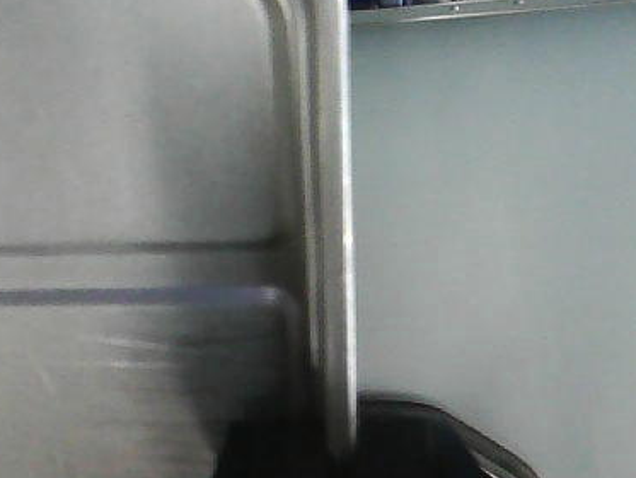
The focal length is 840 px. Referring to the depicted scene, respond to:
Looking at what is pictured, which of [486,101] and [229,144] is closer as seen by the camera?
[229,144]

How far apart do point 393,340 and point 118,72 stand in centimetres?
97.8

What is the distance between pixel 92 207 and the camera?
0.116 metres

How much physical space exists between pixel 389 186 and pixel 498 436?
1.158 ft

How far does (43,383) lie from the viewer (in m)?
0.125

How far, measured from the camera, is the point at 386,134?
1017 millimetres

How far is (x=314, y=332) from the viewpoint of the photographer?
0.408 feet

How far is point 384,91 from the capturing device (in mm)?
994

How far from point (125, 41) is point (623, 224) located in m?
0.924

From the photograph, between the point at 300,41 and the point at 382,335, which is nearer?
the point at 300,41

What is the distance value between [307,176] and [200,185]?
0.016 meters

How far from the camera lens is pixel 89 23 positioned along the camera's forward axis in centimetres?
11.4

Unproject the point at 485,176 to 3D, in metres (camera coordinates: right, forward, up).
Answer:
(0.197, 0.989, 0.074)

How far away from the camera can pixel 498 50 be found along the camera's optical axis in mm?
952

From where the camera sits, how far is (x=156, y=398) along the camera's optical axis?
124 mm

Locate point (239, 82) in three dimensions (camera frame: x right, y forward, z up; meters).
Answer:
(-0.011, 0.116, 0.021)

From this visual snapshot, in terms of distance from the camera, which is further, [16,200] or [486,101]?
[486,101]

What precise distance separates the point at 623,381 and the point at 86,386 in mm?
985

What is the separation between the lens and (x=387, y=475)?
10.3 centimetres

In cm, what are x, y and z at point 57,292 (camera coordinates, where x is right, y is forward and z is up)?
(-3.8, 12.3, -0.8)
